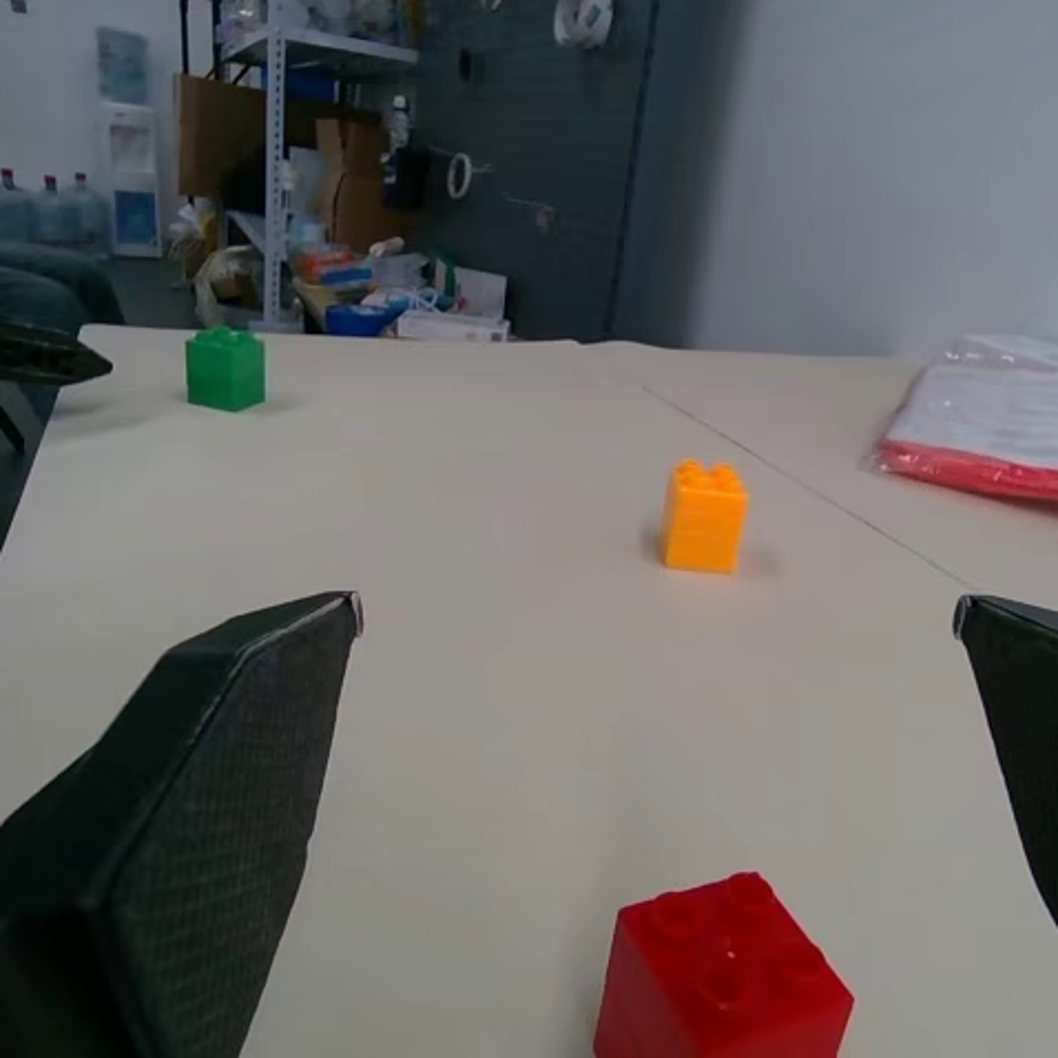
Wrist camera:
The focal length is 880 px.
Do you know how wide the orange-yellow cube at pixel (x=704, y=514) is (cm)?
around 3.4 centimetres

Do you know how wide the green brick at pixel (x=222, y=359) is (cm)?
around 4.1 centimetres

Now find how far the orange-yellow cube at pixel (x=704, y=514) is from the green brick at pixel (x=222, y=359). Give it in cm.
around 29.0 centimetres

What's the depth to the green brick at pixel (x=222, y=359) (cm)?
around 47.9 centimetres

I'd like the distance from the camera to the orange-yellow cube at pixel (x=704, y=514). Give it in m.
around 0.371 metres

